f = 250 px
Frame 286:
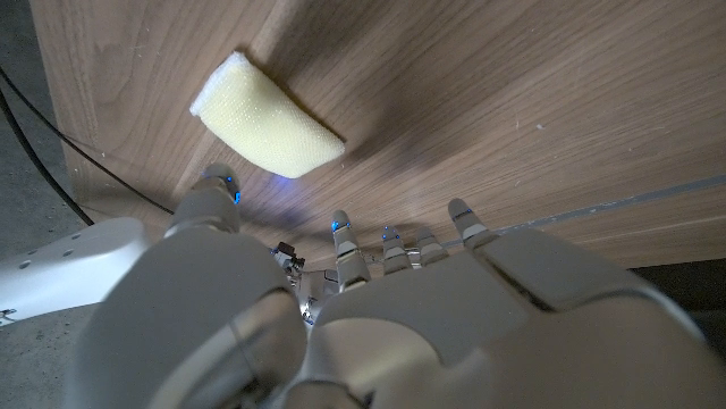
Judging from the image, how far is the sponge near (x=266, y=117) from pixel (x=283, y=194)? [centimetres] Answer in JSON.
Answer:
{"answer_cm": 14.5}
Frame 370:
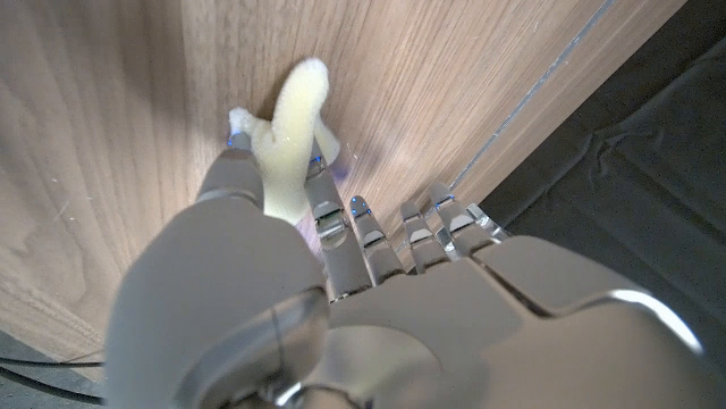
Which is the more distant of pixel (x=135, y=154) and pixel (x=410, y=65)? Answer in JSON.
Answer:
{"answer": "pixel (x=410, y=65)"}
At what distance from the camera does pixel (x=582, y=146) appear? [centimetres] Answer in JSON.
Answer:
{"answer_cm": 46.6}
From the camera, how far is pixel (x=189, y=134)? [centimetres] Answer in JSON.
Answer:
{"answer_cm": 11.4}
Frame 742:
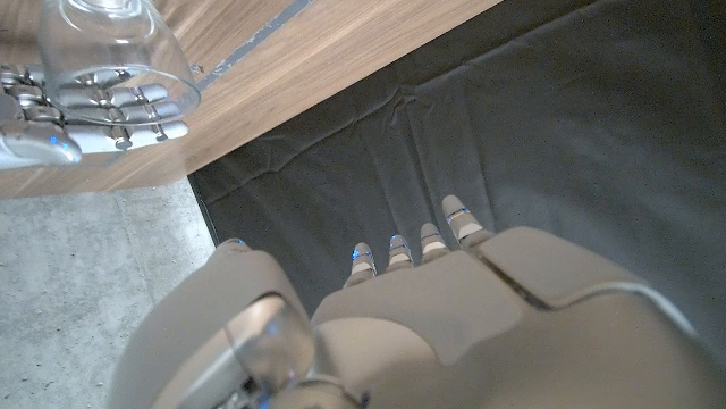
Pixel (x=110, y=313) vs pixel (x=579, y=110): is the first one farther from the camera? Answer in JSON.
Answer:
{"answer": true}
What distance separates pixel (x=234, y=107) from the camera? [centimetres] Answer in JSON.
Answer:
{"answer_cm": 49.5}
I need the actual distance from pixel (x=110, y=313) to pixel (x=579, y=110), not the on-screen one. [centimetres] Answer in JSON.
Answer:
{"answer_cm": 109.8}
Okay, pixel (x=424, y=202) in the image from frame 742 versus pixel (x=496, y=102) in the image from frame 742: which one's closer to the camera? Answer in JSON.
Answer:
{"answer": "pixel (x=496, y=102) in the image from frame 742"}
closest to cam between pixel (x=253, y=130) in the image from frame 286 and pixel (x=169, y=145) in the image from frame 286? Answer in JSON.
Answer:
{"answer": "pixel (x=253, y=130) in the image from frame 286"}
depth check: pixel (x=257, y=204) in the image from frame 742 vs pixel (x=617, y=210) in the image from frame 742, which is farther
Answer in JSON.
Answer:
{"answer": "pixel (x=257, y=204) in the image from frame 742"}
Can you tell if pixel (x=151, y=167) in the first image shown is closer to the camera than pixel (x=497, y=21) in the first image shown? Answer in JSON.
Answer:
{"answer": false}
